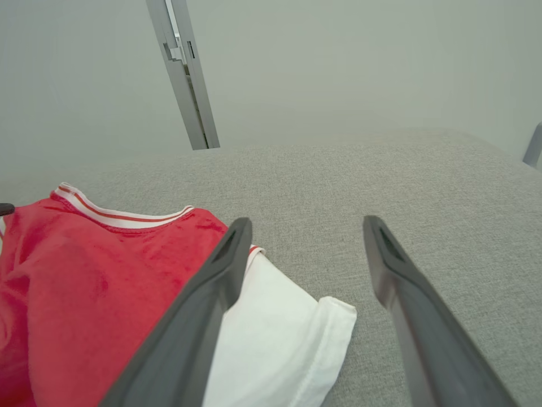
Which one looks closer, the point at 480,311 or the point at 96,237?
the point at 480,311

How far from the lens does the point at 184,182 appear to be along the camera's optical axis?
357 mm

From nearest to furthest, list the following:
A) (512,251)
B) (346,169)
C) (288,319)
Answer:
(288,319) → (512,251) → (346,169)

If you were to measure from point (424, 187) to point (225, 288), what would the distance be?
288 millimetres

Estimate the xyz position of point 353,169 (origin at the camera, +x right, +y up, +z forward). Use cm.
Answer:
(10.4, 4.3, 34.4)

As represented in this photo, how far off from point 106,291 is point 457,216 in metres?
0.30

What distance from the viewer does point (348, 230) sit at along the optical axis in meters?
0.25

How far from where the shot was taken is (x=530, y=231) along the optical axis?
23.2 centimetres

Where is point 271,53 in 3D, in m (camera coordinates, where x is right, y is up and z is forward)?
(0.002, 0.348, 0.646)

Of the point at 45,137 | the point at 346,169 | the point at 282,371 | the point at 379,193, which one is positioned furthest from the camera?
the point at 45,137

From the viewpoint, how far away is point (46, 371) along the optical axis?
0.15 metres

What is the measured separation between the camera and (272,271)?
0.714 ft

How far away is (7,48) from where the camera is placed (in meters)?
0.64

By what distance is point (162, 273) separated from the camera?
231 millimetres

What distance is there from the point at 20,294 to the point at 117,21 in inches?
25.08

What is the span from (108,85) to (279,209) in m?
0.63

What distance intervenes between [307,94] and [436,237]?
55.5 centimetres

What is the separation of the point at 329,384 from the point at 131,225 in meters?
0.22

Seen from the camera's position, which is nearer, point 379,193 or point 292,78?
point 379,193

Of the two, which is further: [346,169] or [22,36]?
[22,36]

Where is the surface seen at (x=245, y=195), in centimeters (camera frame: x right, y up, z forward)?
(-2.8, 0.9, 31.7)

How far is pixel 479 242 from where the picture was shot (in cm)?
22.8

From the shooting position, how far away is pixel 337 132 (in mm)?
754
